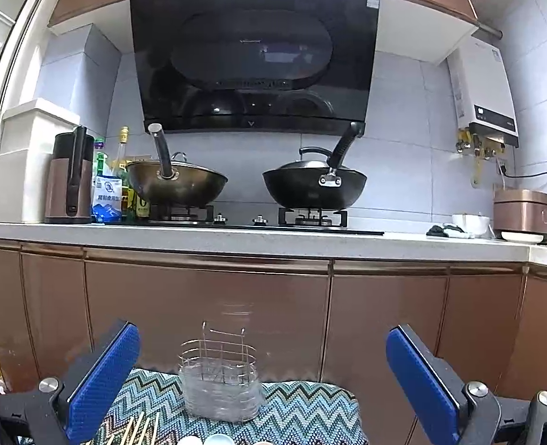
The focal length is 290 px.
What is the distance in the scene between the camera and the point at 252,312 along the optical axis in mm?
587

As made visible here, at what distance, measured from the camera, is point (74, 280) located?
0.587m

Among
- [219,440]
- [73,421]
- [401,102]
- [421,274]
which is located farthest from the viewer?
[401,102]

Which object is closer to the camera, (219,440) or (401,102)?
(219,440)

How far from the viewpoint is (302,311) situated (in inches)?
23.12

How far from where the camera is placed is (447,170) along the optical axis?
1.159 meters

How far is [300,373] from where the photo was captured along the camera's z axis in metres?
0.592

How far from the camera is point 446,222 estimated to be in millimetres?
1161

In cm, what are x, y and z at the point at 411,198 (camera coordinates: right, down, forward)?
(60.2, -11.3, 116.1)

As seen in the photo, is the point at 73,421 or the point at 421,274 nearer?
the point at 73,421

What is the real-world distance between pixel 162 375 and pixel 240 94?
37.67 inches

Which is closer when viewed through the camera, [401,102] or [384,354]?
[384,354]

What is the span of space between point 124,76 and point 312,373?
145.9 centimetres

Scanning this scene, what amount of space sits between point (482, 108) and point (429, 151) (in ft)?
1.198

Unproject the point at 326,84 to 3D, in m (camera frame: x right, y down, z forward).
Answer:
(0.198, -0.512, 0.975)

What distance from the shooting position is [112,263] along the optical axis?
0.584 metres

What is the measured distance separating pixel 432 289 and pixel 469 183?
0.881 meters

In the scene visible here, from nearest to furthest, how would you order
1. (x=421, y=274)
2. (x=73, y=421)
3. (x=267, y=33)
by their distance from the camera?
(x=73, y=421) < (x=421, y=274) < (x=267, y=33)

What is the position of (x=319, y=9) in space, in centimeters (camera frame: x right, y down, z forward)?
(16.0, -72.8, 78.4)

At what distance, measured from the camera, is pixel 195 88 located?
995mm

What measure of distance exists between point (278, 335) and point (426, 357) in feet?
1.777

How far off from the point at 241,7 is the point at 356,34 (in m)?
0.405

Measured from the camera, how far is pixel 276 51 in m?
0.813
